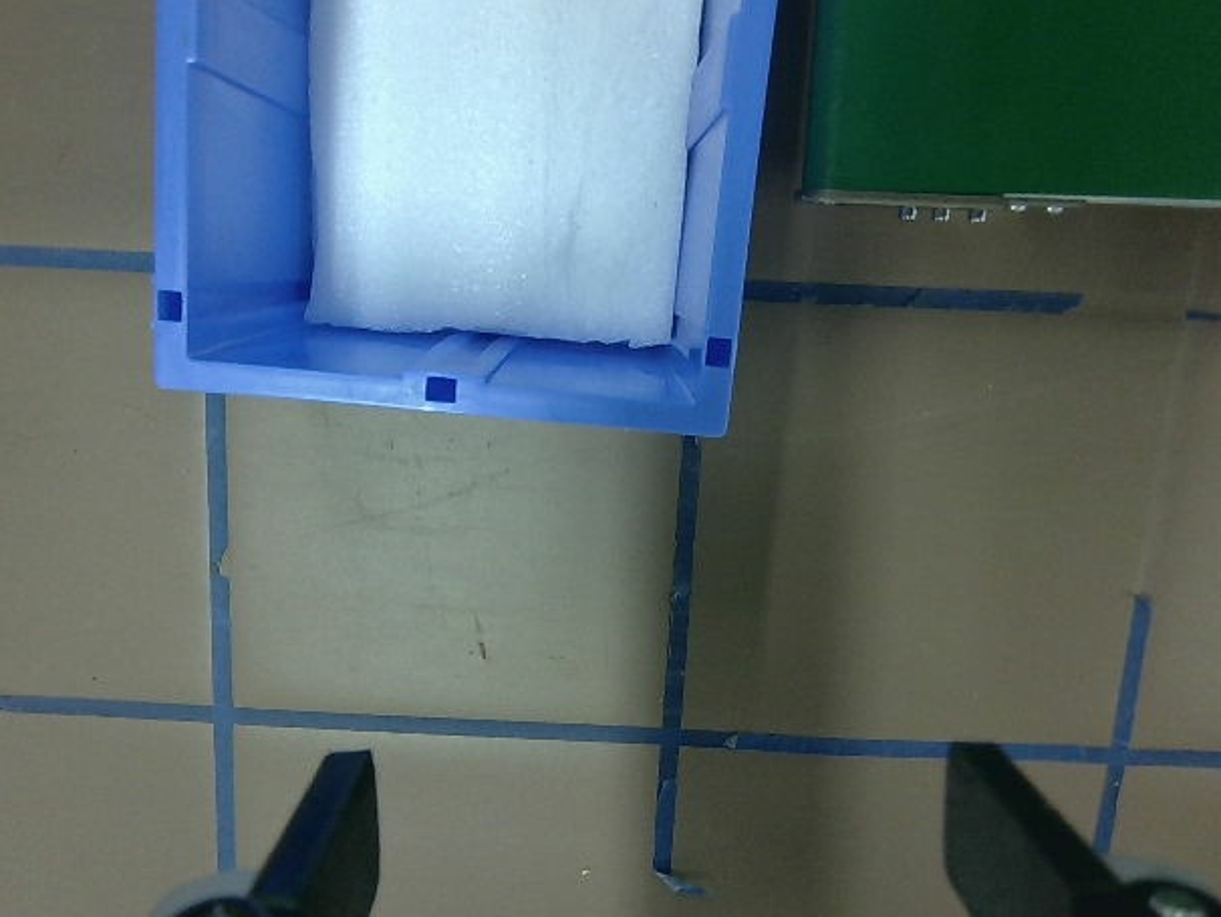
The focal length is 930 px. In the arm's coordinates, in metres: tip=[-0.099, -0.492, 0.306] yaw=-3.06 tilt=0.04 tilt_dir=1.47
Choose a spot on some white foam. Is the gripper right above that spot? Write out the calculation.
White foam: pixel (502, 89)
Where the gripper would land: (614, 459)
Gap right in the picture ≈ -0.045 m
Gap up in the picture ≈ 0.170 m
Picture right, in the arm's axes = (cos(yaw), sin(yaw)) = (cos(-3.06), sin(-3.06)) = (-0.997, -0.082)
Picture up, in the arm's axes = (-sin(yaw), cos(yaw)) = (0.082, -0.997)
Move = gap right × picture right + gap up × picture up = -0.045 × (-0.997, -0.082) + 0.170 × (0.082, -0.997) = (0.059, -0.166) m
Target = tip + move = (-0.099, -0.492) + (0.059, -0.166) = (-0.040, -0.658) m
Distance to move = √(0.059² + (-0.166)²) = 0.176 m
Lined up (within 0.02 m)? 0.176 ≥ 0.02, so no
